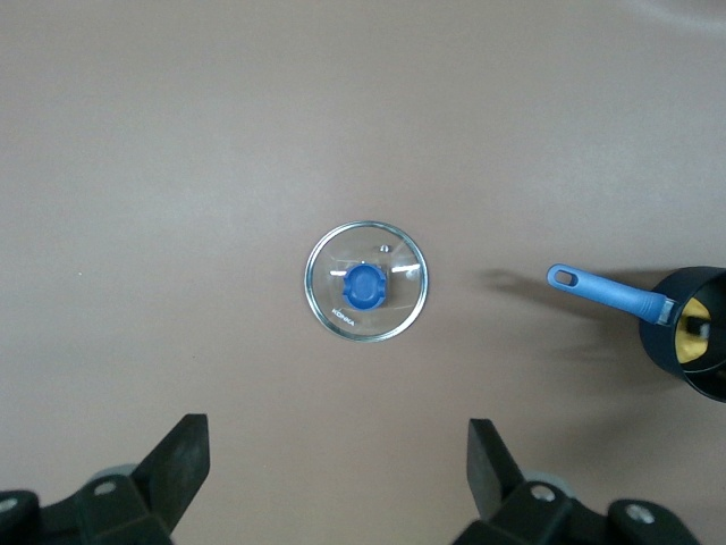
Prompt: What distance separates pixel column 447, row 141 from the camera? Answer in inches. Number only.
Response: 23.8

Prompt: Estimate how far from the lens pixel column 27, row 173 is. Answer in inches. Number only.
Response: 24.7

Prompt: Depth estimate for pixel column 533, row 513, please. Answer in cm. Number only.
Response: 9.7

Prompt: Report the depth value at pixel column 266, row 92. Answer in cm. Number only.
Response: 60.5

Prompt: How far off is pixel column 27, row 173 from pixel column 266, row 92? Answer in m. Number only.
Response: 0.364

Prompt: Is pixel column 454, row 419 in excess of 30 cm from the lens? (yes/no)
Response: Yes

